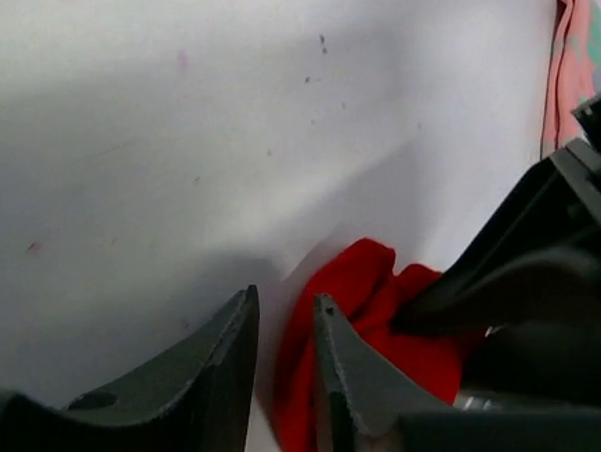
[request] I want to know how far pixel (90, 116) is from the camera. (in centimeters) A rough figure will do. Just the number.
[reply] 11
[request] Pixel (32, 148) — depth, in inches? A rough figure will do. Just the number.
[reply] 4
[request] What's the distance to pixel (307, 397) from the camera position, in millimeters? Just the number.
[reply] 158
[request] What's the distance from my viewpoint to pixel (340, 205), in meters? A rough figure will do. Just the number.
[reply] 0.19
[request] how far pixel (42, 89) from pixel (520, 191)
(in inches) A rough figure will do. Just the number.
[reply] 5
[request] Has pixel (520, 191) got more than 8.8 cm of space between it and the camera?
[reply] yes
